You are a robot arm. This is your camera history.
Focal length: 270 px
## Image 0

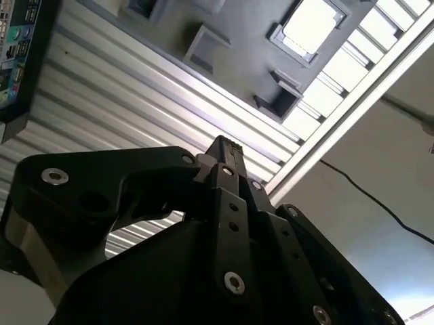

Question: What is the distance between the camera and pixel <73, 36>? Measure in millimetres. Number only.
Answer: 286

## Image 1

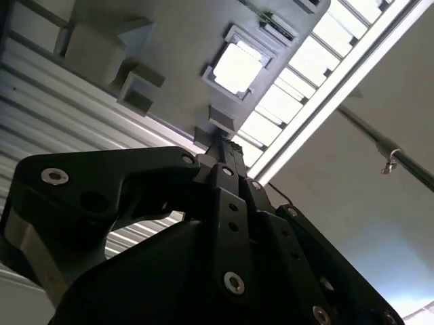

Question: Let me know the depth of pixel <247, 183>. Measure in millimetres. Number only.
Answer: 123

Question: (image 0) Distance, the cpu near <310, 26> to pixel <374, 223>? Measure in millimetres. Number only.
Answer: 1605

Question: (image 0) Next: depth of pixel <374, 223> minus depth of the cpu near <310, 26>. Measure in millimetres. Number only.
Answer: 1284

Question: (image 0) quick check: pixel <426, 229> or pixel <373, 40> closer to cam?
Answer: pixel <373, 40>

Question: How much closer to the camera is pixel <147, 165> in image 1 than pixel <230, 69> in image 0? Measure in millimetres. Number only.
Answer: 209

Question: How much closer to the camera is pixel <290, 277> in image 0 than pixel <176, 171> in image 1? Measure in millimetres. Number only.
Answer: 28

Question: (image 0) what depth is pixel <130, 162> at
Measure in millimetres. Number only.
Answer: 91

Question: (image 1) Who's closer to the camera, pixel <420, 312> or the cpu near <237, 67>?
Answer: cpu near <237, 67>

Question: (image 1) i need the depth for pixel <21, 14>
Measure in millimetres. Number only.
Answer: 273

